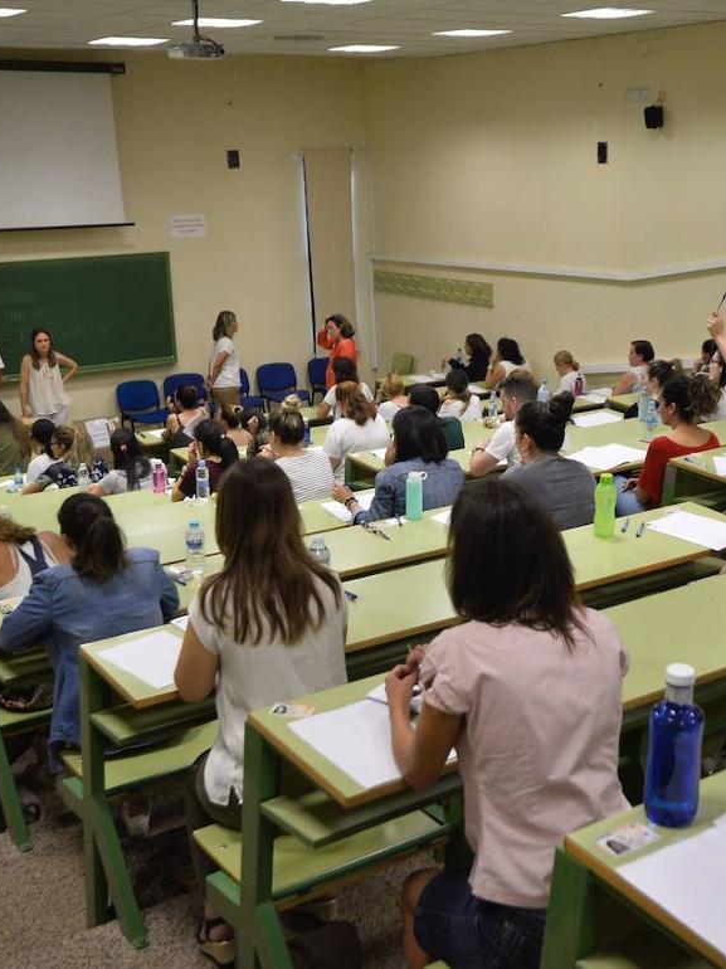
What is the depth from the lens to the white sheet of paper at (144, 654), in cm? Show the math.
Edges: (97, 652), (179, 652)
Physical span across the view: about 23.9 cm
Span in the image = 179 - 97 = 82 px
Focal length: about 1180 px
Distance = focal length * physical span / span in the image = 1180 * 23.9 / 82 = 343.9 cm
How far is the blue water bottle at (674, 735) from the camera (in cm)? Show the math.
Edges: (680, 662), (670, 828)
Physical span across the view: about 31.1 cm
Span in the image = sqrt((680 - 670)^2 + (828 - 662)^2) = 166 px
Distance = focal length * physical span / span in the image = 1180 * 31.1 / 166 = 221.1 cm
